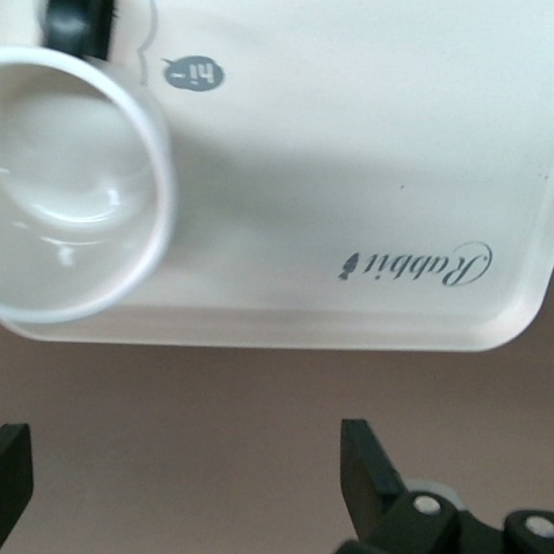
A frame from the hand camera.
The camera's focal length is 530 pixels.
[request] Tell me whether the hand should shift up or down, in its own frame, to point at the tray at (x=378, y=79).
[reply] up
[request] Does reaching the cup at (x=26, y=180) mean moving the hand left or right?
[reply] left
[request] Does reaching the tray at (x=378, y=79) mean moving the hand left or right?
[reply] right
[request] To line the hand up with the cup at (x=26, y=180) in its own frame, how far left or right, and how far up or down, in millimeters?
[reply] 85 millimeters left / 80 millimeters up
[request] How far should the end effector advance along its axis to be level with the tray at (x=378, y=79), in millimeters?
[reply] 101 millimeters
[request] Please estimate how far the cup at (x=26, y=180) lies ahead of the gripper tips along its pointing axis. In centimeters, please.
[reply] 9.8 centimeters
